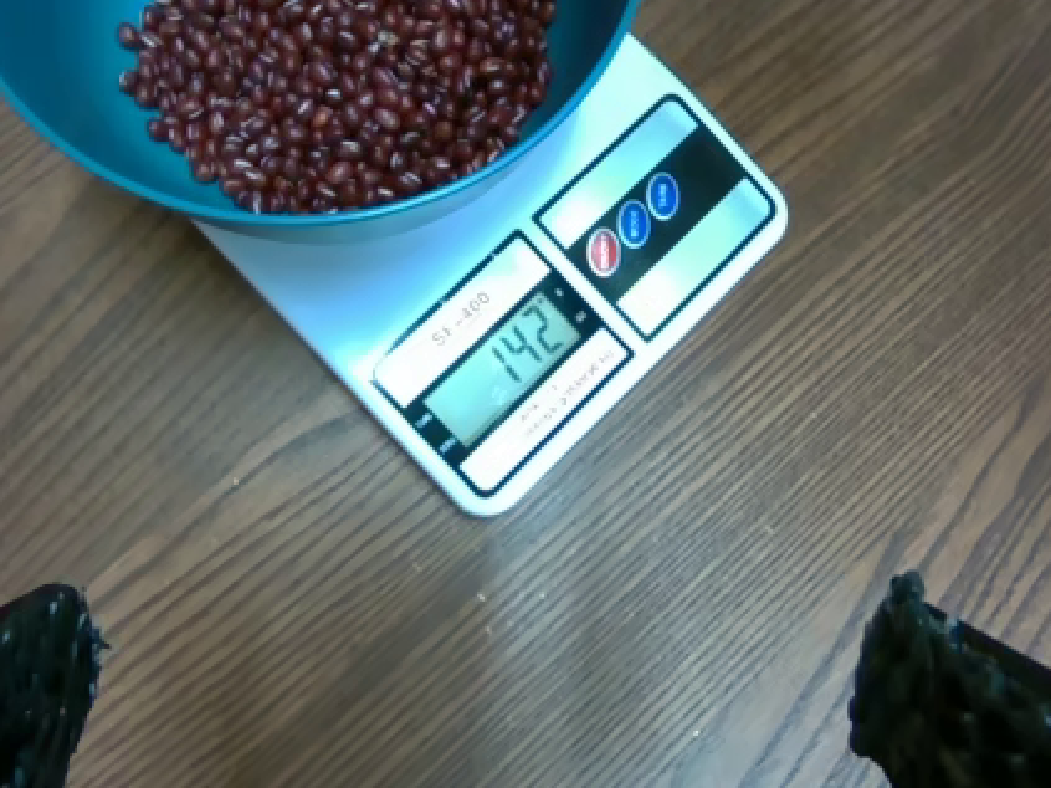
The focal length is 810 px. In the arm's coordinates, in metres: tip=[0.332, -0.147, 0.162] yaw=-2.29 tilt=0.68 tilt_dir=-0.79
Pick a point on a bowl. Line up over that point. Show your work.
Bowl: pixel (40, 70)
Where the gripper would land: (459, 568)
Offset right in the image ≈ -0.108 m
Offset up in the image ≈ 0.123 m
Image right, in the arm's axes = (cos(yaw), sin(yaw)) = (cos(-2.29), sin(-2.29)) = (-0.659, -0.752)
Image up, in the arm's axes = (-sin(yaw), cos(yaw)) = (0.752, -0.659)
Move = offset right × image right + offset up × image up = -0.108 × (-0.659, -0.752) + 0.123 × (0.752, -0.659) = (0.164, 0.000) m
Target = tip + move = (0.332, -0.147) + (0.164, 0.000) = (0.496, -0.147) m
Length of the move = √(0.164² + 0.000²) = 0.164 m
Lined up before the move (within 0.02 m)? 0.164 ≥ 0.02, so no
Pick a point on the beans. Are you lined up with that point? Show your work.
Beans: pixel (341, 48)
Where the gripper would land: (459, 568)
Offset right in the image ≈ -0.037 m
Offset up in the image ≈ 0.147 m
Image right, in the arm's axes = (cos(yaw), sin(yaw)) = (cos(-2.29), sin(-2.29)) = (-0.659, -0.752)
Image up, in the arm's axes = (-sin(yaw), cos(yaw)) = (0.752, -0.659)
Move = offset right × image right + offset up × image up = -0.037 × (-0.659, -0.752) + 0.147 × (0.752, -0.659) = (0.135, -0.069) m
Target = tip + move = (0.332, -0.147) + (0.135, -0.069) = (0.467, -0.216) m
Length of the move = √(0.135² + (-0.069)²) = 0.152 m
Lined up (within 0.02 m)? 0.152 ≥ 0.02, so no
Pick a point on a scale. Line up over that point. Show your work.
Scale: pixel (711, 247)
Where the gripper would land: (459, 568)
Offset right in the image ≈ 0.084 m
Offset up in the image ≈ 0.106 m
Image right, in the arm's axes = (cos(yaw), sin(yaw)) = (cos(-2.29), sin(-2.29)) = (-0.659, -0.752)
Image up, in the arm's axes = (-sin(yaw), cos(yaw)) = (0.752, -0.659)
Move = offset right × image right + offset up × image up = 0.084 × (-0.659, -0.752) + 0.106 × (0.752, -0.659) = (0.024, -0.133) m
Target = tip + move = (0.332, -0.147) + (0.024, -0.133) = (0.356, -0.280) m
Length of the move = √(0.024² + (-0.133)²) = 0.135 m
Lined up before the move (within 0.02 m)? 0.135 ≥ 0.02, so no
